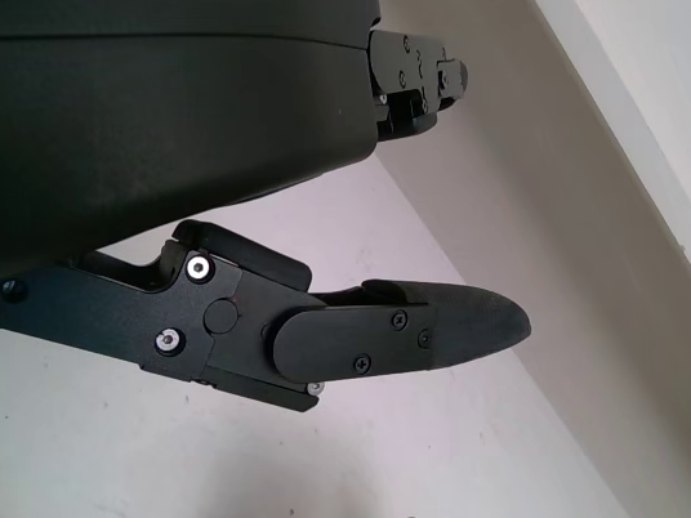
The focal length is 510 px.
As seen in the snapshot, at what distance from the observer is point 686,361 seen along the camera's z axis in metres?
0.625

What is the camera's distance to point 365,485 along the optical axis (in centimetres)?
30.8

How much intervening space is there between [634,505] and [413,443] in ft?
1.655

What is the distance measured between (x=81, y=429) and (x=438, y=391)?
0.296m

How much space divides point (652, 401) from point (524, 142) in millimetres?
373

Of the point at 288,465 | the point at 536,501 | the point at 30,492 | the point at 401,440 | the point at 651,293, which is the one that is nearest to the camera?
the point at 30,492

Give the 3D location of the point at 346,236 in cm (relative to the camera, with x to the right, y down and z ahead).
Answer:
(0.0, -2.0, 44.6)

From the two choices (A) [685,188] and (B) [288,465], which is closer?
(B) [288,465]

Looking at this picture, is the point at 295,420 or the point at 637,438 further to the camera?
the point at 637,438

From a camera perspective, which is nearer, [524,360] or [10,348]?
[10,348]

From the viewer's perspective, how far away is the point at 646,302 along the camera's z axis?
61.5 centimetres

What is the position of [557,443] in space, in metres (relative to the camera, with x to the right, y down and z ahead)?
(0.244, 0.214, 0.582)

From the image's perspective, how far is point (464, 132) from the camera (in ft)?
1.980

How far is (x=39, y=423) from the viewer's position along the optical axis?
184 millimetres

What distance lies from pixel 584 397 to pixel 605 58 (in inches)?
16.27

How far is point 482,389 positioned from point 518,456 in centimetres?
7.1

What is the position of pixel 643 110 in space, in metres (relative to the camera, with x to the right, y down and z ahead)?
(0.323, -0.161, 0.554)

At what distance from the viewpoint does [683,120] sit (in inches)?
21.75

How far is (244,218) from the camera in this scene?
0.343 meters

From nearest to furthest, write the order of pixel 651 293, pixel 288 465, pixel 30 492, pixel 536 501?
pixel 30 492 < pixel 288 465 < pixel 536 501 < pixel 651 293

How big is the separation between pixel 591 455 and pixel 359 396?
18.39 inches

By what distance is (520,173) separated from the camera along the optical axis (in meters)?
0.603

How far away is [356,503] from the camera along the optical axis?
11.64 inches
